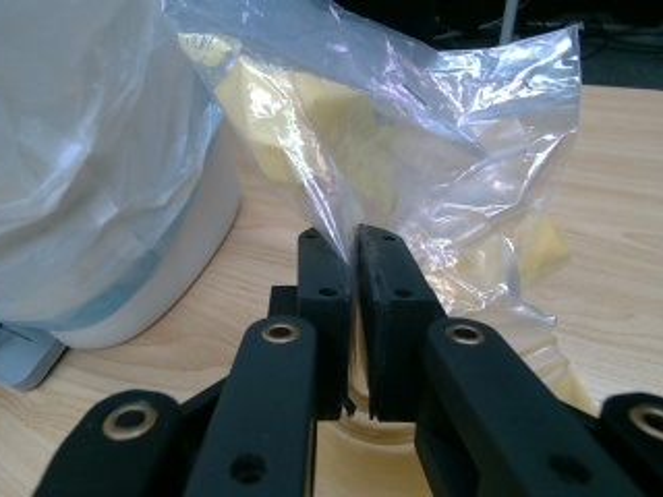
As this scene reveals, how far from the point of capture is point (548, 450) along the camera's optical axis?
0.166ft

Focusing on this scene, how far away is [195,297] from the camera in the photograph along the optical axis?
0.290 meters

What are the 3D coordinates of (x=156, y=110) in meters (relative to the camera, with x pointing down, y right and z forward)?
(-0.062, -0.079, 0.198)

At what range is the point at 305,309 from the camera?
80mm

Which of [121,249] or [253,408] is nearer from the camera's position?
[253,408]

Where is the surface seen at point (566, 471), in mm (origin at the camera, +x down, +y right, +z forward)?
(24, 25, 50)

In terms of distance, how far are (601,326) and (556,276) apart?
3.7 centimetres

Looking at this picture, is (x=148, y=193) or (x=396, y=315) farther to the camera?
(x=148, y=193)

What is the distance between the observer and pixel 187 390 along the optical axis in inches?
9.74

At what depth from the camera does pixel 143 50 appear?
179 millimetres

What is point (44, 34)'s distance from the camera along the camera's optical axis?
0.460ft

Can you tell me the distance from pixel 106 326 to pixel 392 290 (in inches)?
8.80

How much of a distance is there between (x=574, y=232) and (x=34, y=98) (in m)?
0.296

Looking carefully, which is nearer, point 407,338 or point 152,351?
point 407,338

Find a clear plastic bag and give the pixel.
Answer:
(431, 166)

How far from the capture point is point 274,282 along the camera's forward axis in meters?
0.292

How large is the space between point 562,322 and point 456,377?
218 millimetres

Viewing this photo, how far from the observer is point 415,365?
8.1 centimetres
